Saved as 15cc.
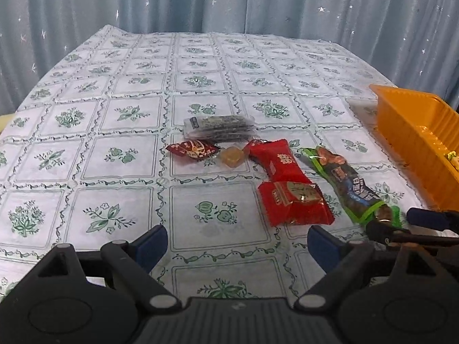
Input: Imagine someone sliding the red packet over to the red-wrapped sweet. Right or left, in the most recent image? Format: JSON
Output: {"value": "left"}
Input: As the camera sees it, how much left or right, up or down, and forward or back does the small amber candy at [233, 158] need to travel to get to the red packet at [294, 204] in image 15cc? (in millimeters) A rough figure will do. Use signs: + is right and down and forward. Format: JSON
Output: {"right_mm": 52, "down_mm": 41, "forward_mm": -67}
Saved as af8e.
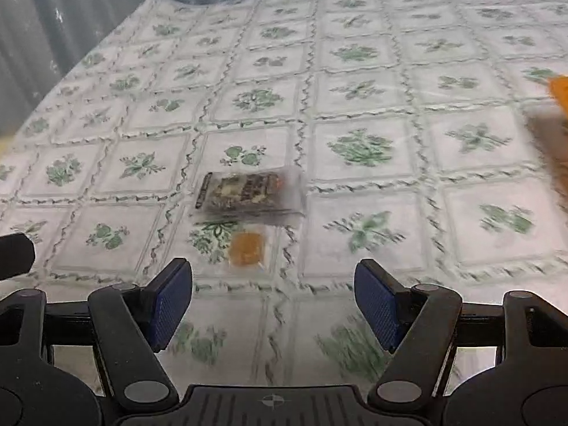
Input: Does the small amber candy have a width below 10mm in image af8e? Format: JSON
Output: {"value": false}
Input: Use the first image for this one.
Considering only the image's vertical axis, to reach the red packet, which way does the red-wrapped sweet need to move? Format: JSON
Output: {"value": "down"}
